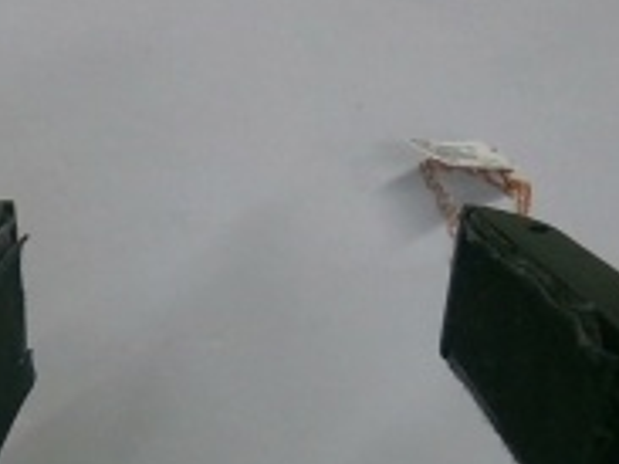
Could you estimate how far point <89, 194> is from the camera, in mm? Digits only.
158
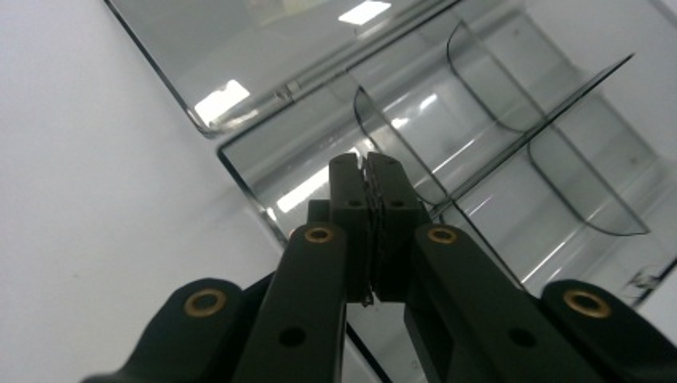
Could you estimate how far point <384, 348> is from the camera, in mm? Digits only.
141
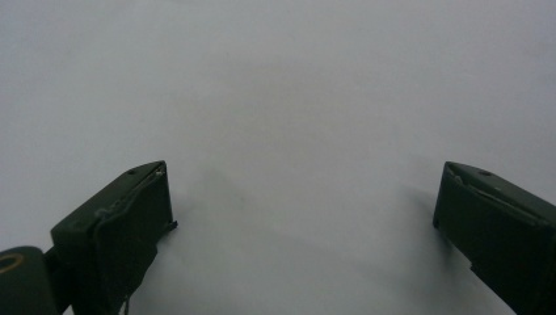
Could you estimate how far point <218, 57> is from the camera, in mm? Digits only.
135
